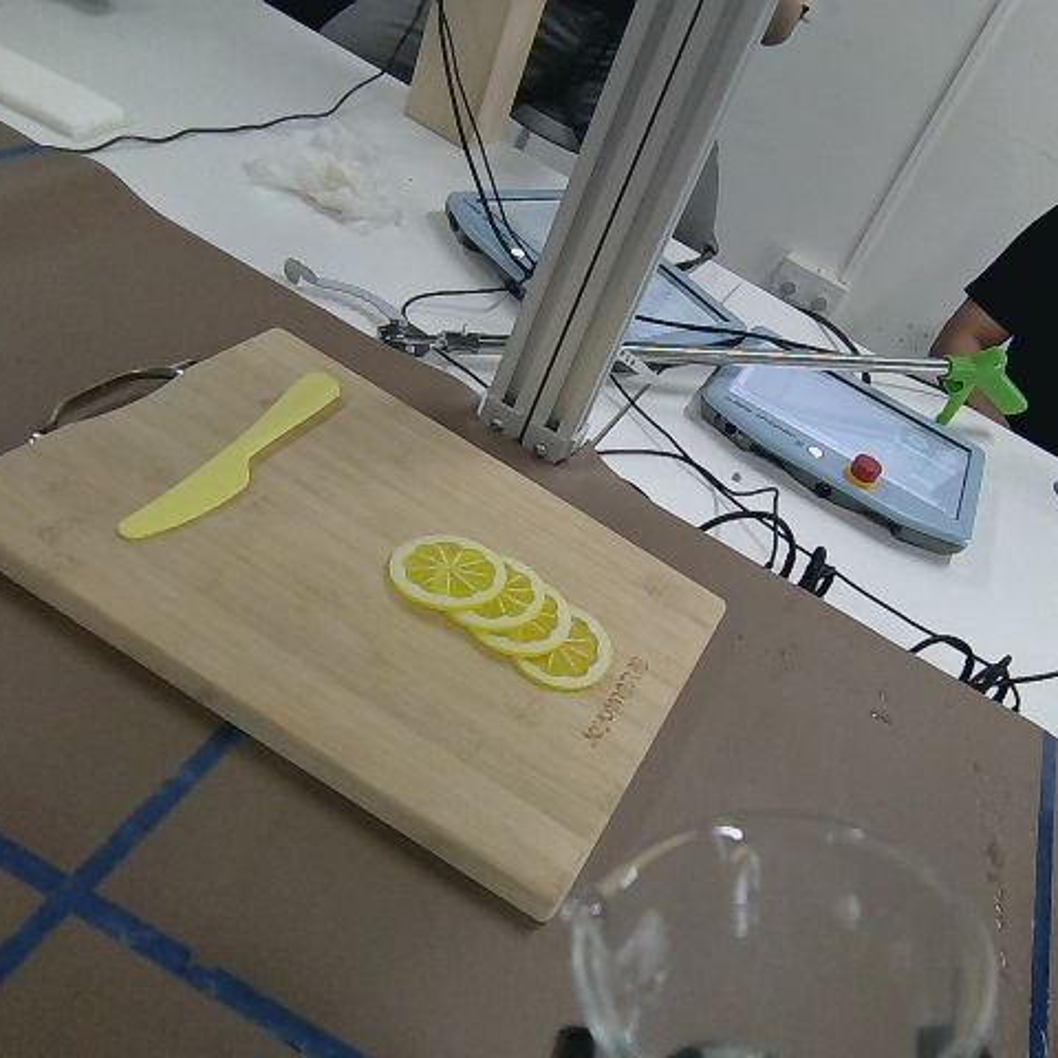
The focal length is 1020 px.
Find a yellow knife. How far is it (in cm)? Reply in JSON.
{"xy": [223, 474], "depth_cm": 51.8}
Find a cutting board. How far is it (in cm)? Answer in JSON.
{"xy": [263, 607], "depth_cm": 47.3}
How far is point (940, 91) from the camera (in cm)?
224.0
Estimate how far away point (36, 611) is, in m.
0.443
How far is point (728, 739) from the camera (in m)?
0.557
